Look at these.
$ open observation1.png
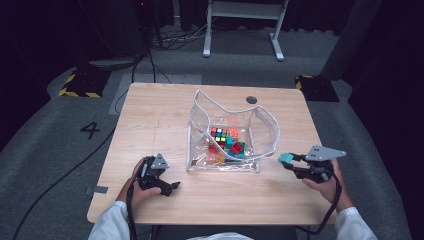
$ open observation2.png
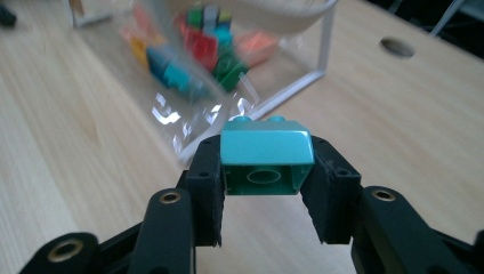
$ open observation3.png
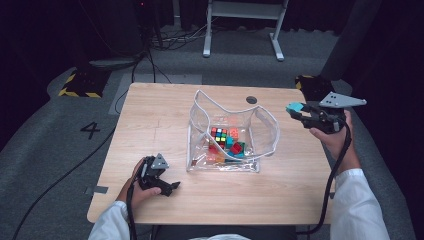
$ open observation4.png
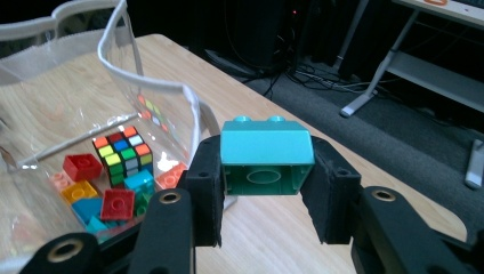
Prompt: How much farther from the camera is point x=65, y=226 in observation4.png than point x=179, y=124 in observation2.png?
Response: 59 mm

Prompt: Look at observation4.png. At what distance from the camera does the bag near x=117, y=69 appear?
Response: 202 mm

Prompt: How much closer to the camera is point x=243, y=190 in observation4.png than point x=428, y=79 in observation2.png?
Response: 225 mm

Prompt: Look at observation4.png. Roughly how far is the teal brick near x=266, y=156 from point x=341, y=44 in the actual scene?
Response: 2234 mm

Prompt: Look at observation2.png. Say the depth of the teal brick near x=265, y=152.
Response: 82 mm

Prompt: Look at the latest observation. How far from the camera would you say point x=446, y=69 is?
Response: 1523 mm

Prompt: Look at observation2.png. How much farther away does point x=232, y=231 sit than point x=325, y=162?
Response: 102 mm

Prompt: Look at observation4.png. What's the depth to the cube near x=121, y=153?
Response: 308 mm

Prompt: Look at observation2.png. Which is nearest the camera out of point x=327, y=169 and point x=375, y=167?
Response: Point x=327, y=169

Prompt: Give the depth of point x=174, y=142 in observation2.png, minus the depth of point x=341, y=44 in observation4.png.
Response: -1798 mm

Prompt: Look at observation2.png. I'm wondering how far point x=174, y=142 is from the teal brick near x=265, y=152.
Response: 153 mm

